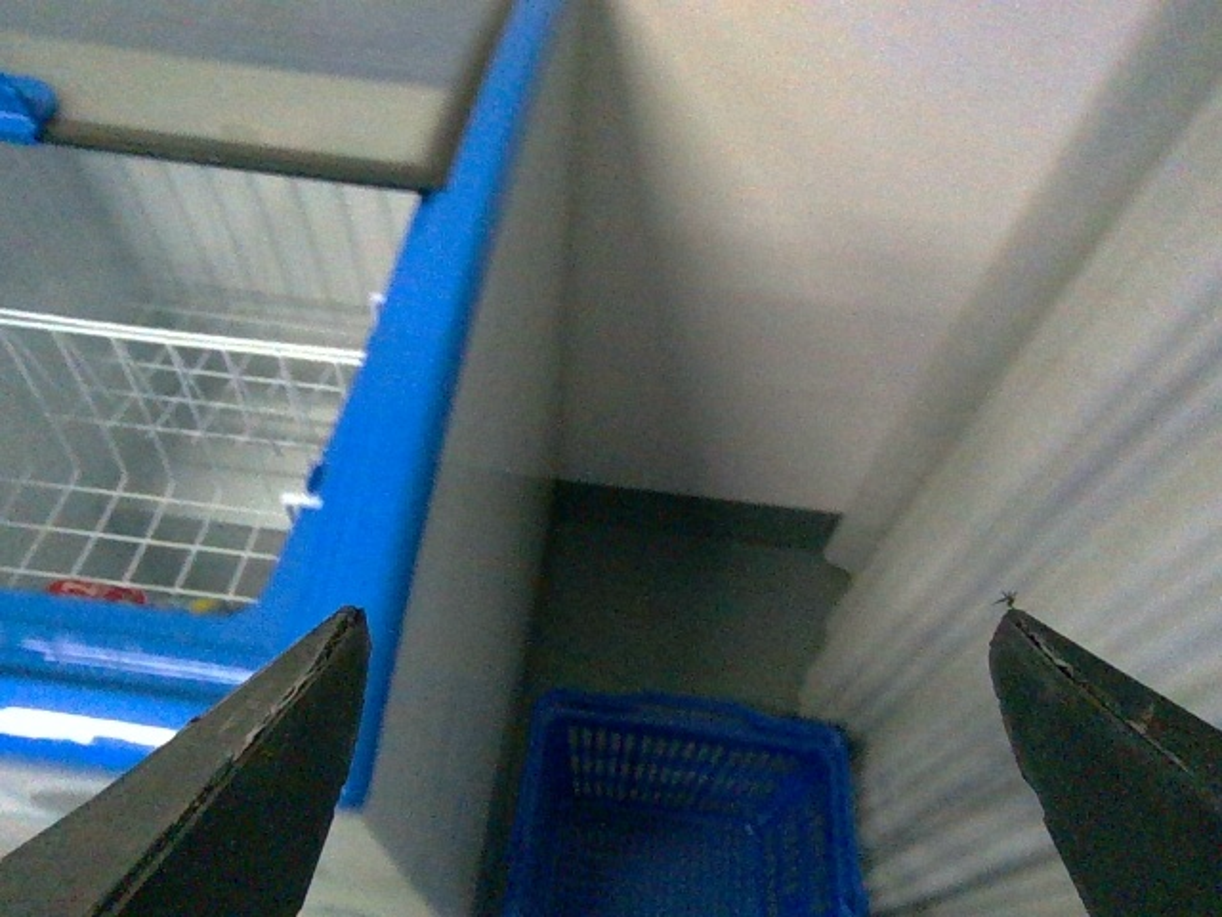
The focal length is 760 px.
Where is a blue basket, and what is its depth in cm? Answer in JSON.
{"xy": [673, 807], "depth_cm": 84.8}
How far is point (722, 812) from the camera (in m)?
0.846
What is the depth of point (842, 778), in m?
0.714
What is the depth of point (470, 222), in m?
0.376
